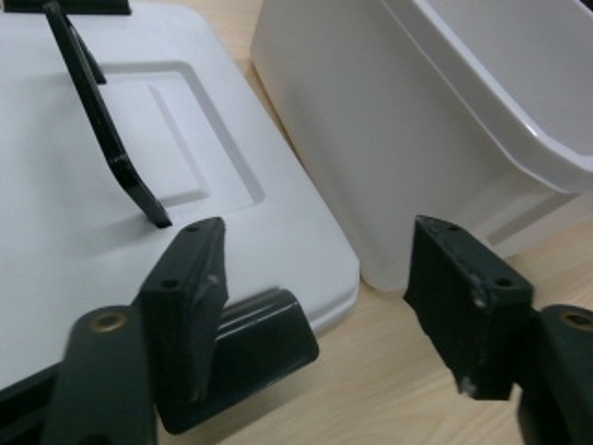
Estimate the distance that separates the point at x=456, y=243 and the white lid at pixel x=0, y=186. Use mm. Answer: 174 mm
At what distance from the camera does the white lid at pixel x=0, y=186 appear? Use mm. Answer: 161 mm
Please compute the straight-line distance between the point at x=236, y=30 and the point at x=512, y=188. Use mm. Answer: 258 mm
I want to know how far the point at x=558, y=336 is from the point at x=82, y=284. Use mm. Answer: 155 mm
Compute the norm of the vector from the point at x=447, y=43 to the point at x=358, y=392. Use mm. Answer: 159 mm
